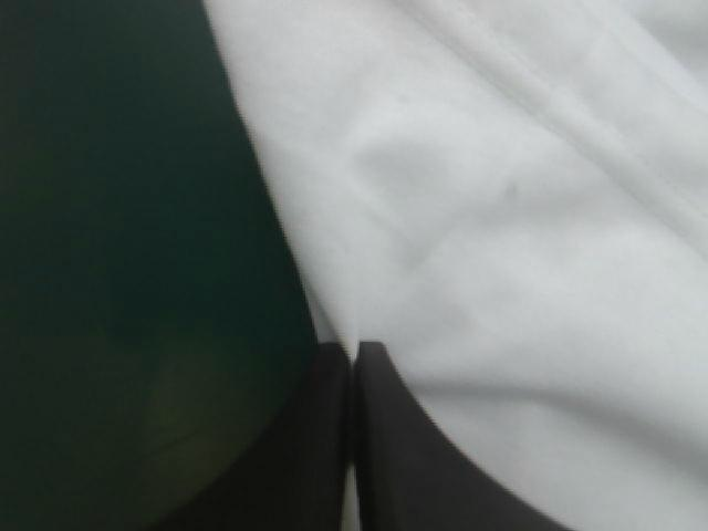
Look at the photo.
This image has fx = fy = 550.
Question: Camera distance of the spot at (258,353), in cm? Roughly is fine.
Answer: Around 12 cm.

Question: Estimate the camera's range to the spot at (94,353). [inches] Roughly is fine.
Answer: Around 5 in.

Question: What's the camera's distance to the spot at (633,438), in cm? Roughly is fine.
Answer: Around 13 cm.

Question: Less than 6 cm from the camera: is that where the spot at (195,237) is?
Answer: No.

